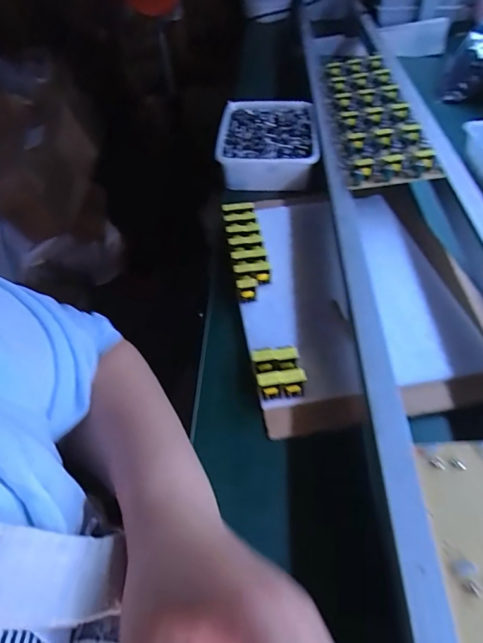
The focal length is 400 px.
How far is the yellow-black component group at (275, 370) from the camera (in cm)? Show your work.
Edge pixels: (254, 373), (305, 373)
True size ≈ 4.6 cm
Size in pixels = 305 − 254 = 51 px
Depth = focal length × true size / size in pixels = 400 × 4.6 / 51 = 36.1 cm
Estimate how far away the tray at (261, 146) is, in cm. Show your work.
Edge pixels: (215, 146), (319, 146)
True size ≈ 16.2 cm
Size in pixels = 319 − 215 = 104 px
Depth = focal length × true size / size in pixels = 400 × 16.2 / 104 = 62.3 cm
